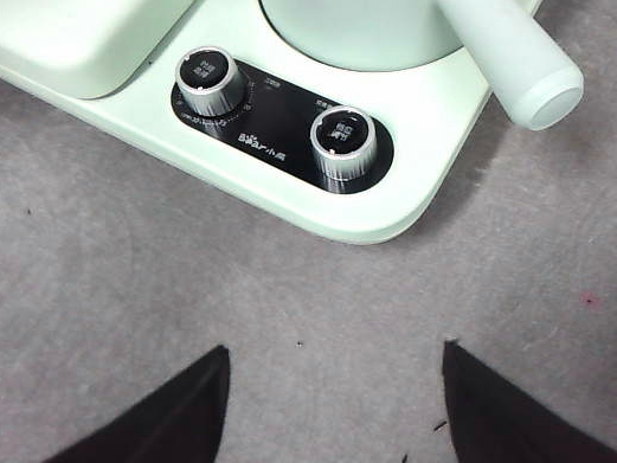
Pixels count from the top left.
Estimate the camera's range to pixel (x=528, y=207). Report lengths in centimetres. roughly 31.8 cm
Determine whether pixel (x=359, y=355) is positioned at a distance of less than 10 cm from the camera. no
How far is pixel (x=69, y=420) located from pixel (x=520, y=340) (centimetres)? roughly 25.3 cm
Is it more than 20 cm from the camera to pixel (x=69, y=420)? yes
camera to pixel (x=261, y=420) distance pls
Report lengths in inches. roughly 11.4 in
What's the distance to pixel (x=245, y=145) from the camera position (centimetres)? roughly 29.5 cm
